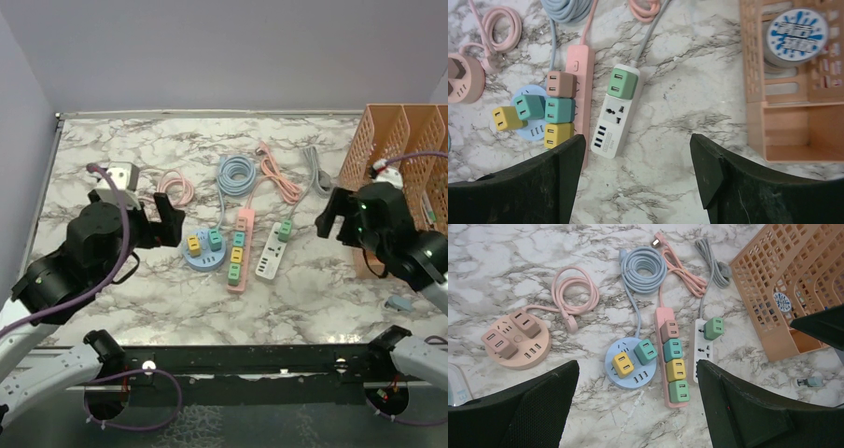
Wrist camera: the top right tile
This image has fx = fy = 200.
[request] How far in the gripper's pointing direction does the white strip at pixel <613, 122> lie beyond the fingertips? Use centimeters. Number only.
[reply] 12.4
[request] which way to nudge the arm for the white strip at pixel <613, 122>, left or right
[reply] left
